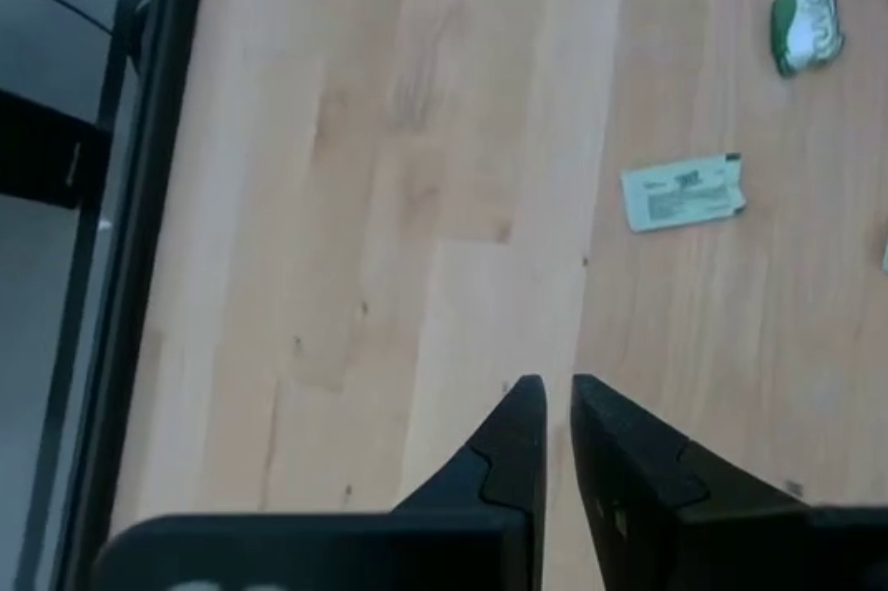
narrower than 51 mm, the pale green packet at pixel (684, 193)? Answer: yep
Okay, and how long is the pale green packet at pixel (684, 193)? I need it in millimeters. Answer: 61 mm
